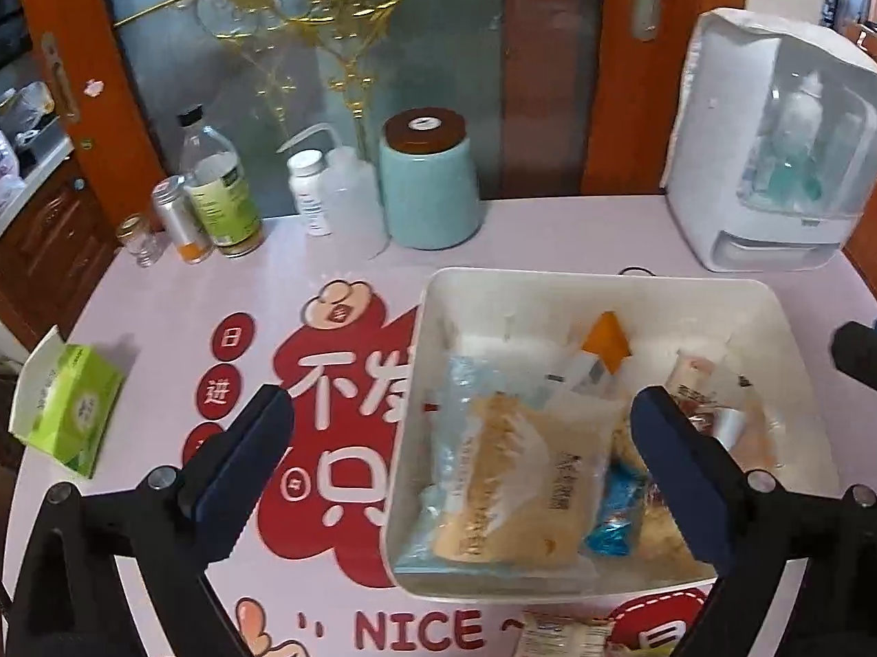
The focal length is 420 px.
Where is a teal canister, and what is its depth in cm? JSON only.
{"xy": [429, 185], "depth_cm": 41.6}
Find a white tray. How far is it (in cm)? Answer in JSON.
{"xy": [596, 284], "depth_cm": 33.1}
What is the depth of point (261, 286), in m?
0.449
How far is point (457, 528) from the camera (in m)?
0.205
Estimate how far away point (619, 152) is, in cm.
52.4
